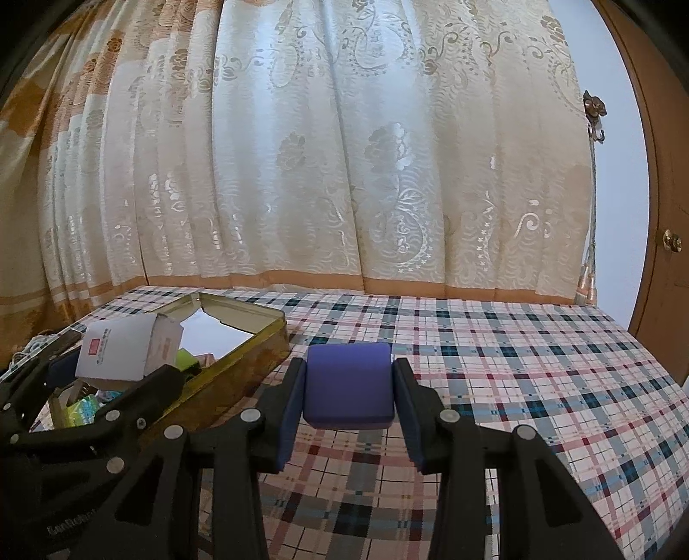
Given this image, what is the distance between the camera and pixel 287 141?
1.352ft

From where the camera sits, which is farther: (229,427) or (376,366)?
(376,366)

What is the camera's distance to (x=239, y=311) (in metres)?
0.350

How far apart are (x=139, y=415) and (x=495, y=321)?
440 mm

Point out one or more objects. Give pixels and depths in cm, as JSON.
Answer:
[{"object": "purple box", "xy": [348, 390], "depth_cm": 10.5}]

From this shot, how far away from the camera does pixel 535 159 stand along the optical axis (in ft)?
1.027

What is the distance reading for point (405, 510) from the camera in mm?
130

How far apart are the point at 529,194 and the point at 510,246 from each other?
0.101 meters

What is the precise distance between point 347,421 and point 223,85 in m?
0.580

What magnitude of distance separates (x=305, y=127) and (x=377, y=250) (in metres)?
0.255

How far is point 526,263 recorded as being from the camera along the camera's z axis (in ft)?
1.304

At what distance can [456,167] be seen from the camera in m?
0.375

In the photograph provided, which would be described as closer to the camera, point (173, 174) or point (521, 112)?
point (521, 112)

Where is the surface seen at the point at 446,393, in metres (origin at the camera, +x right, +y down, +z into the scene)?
(0.099, 0.097, 0.238)

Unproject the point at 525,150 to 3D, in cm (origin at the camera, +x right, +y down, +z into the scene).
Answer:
(29.2, -24.0, 31.3)

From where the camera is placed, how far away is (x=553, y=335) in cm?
31.5

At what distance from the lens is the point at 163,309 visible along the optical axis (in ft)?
1.065

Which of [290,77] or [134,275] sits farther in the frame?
[134,275]
